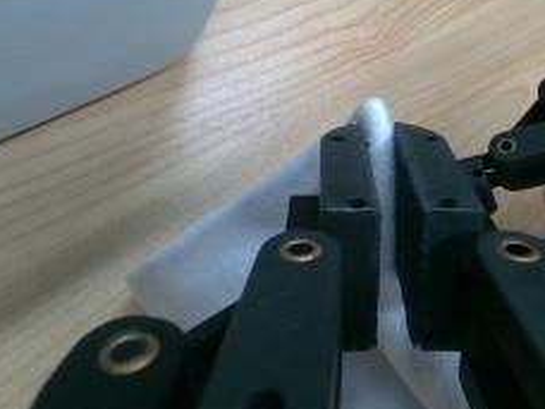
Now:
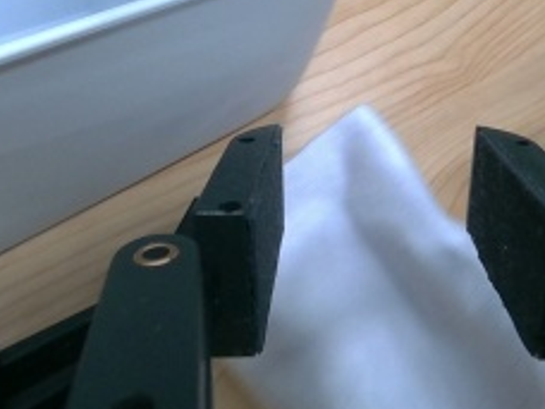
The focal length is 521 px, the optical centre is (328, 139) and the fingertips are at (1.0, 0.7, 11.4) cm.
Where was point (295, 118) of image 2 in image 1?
[196, 78]
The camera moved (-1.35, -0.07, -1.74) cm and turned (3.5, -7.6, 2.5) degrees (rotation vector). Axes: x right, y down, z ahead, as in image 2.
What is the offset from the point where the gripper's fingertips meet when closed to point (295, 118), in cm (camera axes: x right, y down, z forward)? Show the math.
Same point in image 1: (196, 78)
Lens distortion: small
Without the rotation = (196, 78) rotated by (-3.5, 7.6, -2.5) degrees = (266, 115)
Disparity in x = 266 - 295 = -29 px
Pixels from centre = 266 - 328 = -62 px
Depth = (focal length × move right - pixels from centre × move ahead) / disparity = (521 × (-1.35) - (-62) × (-1.74)) / (-29) = (-703.35 - 107.88) / (-29) = -811.23 / (-29) = 28.0 cm
Right of the camera = (x - centre x) × depth / focal length = (295 - 328) × 28.0 / 521 = -1.8 cm
Down from the camera = (y - centre y) × depth / focal length = (118 - 139) × 28.0 / 521 = -1.1 cm
From the fingertips = (right, down, depth) - fingertips = (-1.8, -1.1, 28.0) - (1.0, 0.7, 11.4) = (-2.8, -1.8, 16.6) cm
Would the fingertips close on that exact spot? no
